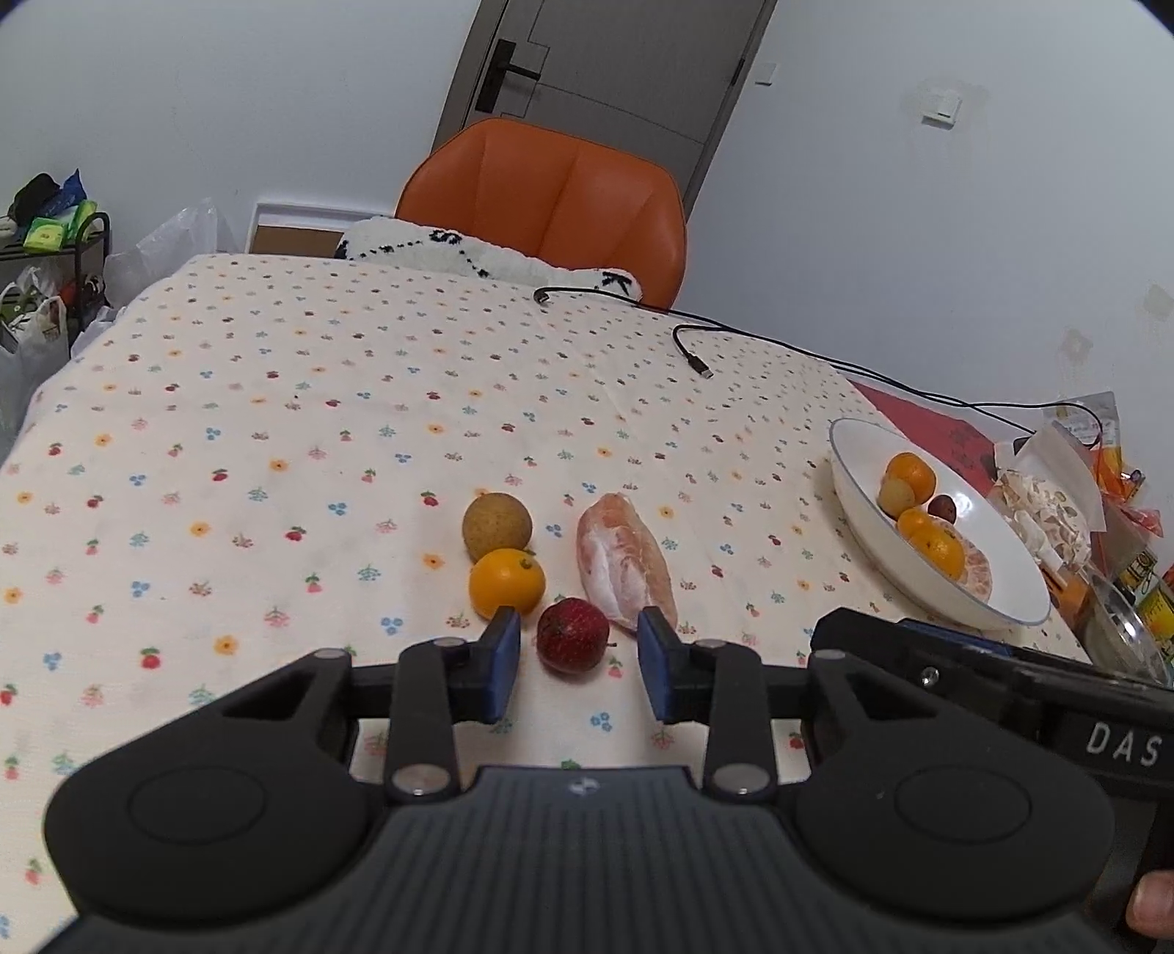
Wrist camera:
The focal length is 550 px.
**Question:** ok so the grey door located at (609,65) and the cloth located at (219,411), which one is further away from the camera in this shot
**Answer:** The farther one is the grey door.

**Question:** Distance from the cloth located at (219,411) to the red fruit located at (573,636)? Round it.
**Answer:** 7 inches or so.

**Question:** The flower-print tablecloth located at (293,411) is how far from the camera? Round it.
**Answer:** Around 9 inches.

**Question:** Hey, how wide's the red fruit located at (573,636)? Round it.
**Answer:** Somewhere near 1 inch.

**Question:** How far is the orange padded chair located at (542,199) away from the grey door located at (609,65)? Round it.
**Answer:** Just about 36 inches.

